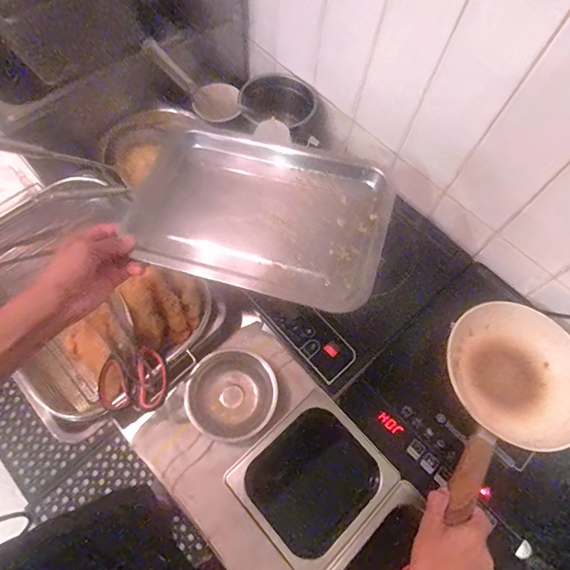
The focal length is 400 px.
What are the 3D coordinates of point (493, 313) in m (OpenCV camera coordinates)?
(0.323, 0.044, 0.615)

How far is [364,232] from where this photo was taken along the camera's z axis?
1.610 ft

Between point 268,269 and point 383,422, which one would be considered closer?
point 268,269

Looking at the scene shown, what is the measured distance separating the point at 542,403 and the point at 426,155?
0.409 meters

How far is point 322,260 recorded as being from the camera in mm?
488

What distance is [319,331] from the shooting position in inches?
23.84

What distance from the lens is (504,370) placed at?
0.593m

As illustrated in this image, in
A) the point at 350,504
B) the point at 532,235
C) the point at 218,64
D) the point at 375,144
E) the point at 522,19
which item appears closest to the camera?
the point at 522,19

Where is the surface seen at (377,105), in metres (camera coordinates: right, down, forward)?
(0.154, -0.300, 0.665)

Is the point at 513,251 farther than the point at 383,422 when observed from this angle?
Yes

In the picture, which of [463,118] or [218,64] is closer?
[463,118]

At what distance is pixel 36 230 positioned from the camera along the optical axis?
2.288 ft

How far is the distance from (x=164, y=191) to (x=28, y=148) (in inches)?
7.69

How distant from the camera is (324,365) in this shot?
59.4 cm

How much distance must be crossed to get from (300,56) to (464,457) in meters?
0.711

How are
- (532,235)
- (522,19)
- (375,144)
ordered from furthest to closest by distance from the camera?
(375,144)
(532,235)
(522,19)

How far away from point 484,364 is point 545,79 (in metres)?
0.380

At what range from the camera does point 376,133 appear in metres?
0.694

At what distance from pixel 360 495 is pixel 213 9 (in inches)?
32.63

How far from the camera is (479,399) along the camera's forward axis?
563 millimetres

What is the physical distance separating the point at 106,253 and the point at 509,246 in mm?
582

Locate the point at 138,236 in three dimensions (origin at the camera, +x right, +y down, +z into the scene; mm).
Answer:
(-186, -62, 502)

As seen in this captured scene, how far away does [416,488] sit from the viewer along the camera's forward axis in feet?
1.715
